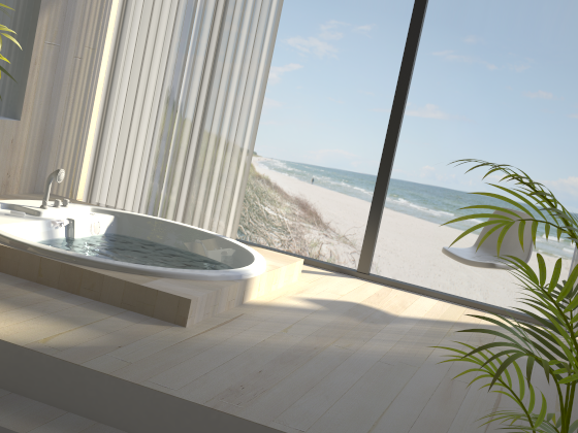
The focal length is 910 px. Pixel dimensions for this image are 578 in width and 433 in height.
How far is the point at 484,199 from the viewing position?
1577 centimetres

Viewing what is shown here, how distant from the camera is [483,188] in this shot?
51.7 ft

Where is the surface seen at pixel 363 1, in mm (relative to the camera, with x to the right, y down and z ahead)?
(1288, -3709, 15640)

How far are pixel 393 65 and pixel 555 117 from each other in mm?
2851

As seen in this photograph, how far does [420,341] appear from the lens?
15.0ft

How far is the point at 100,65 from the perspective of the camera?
247 inches

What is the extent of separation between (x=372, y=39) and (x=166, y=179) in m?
10.2

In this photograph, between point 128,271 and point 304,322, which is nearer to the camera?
point 128,271

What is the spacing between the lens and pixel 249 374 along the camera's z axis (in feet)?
11.4

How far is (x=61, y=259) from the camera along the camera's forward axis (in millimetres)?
4138

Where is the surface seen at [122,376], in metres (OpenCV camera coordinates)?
(-0.57, 0.55, 3.15)

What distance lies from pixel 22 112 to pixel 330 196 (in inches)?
426

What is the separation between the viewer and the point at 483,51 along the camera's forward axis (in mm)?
15557

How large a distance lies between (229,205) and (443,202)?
10.3 meters

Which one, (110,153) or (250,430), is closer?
(250,430)

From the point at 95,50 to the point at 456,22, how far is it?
1056 centimetres

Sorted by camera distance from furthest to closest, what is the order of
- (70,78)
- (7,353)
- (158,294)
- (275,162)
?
(275,162) > (70,78) > (158,294) > (7,353)

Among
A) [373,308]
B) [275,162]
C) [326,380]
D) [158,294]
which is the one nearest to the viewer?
[326,380]

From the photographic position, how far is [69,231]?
206 inches

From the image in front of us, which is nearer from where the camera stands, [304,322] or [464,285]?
[304,322]

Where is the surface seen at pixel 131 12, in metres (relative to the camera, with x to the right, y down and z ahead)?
(-1.09, -1.41, 6.24)

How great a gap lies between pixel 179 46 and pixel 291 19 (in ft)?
32.0

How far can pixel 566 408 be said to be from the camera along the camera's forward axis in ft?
6.60
